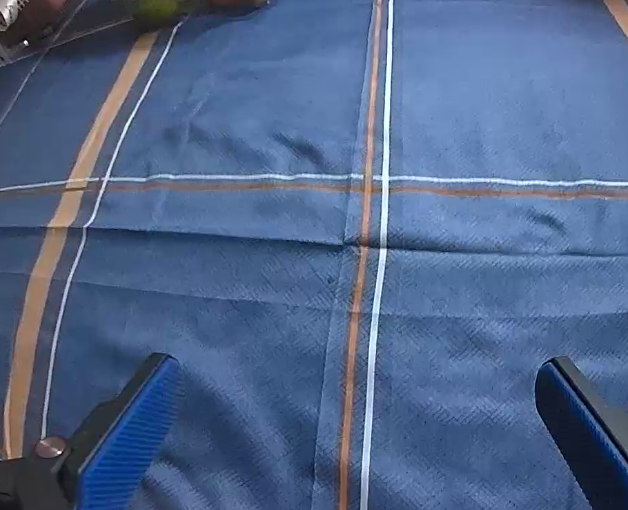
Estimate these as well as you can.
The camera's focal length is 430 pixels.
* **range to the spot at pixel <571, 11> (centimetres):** 25.4
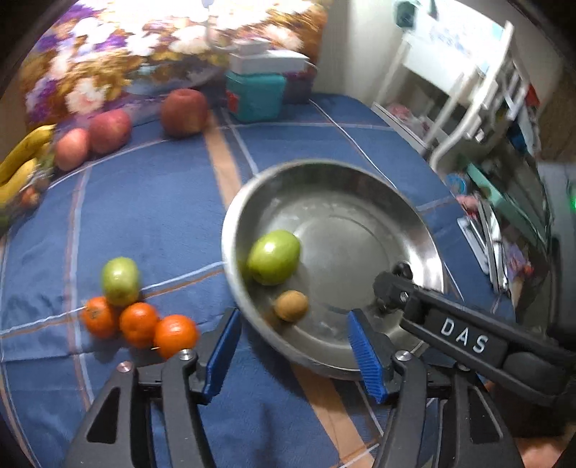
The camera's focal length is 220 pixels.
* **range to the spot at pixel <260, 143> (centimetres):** 27.9
